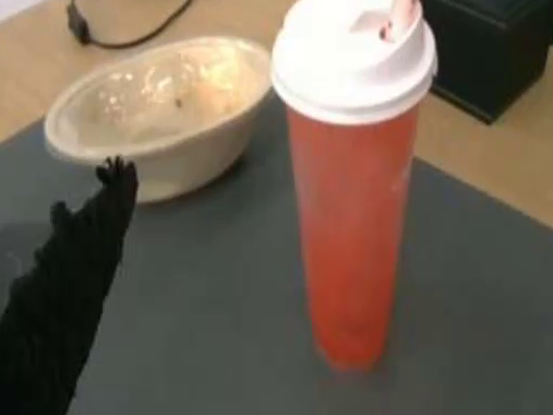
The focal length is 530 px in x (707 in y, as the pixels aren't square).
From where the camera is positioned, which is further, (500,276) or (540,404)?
(500,276)

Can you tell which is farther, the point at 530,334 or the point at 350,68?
the point at 530,334

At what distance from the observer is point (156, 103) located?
0.559 metres

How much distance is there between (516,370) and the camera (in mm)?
367

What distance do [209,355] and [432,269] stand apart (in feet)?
0.613

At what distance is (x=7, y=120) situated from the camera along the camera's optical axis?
63.8 cm

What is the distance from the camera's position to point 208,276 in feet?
1.488

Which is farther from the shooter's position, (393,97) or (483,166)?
(483,166)

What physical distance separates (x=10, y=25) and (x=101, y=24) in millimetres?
140

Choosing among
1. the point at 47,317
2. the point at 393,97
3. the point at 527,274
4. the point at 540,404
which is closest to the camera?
the point at 47,317

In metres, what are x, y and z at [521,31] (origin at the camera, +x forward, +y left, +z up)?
(0.527, -0.255, 0.137)

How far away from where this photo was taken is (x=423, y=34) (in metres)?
0.279

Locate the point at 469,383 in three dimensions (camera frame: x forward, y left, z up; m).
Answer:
(0.365, -0.135, -0.093)

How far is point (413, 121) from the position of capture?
0.283 m

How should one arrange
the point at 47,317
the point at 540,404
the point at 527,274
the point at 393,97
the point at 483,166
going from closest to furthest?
the point at 47,317 < the point at 393,97 < the point at 540,404 < the point at 527,274 < the point at 483,166

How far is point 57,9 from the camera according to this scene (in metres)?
0.820

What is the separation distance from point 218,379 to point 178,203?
0.166 metres

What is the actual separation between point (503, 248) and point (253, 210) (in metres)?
0.224

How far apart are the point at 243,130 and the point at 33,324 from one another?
0.418 meters

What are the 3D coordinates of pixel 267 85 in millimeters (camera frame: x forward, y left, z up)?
(503, 8, 87)

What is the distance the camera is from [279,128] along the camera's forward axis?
578 mm

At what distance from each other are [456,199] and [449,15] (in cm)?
15.7

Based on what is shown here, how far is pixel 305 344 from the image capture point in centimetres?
40.0
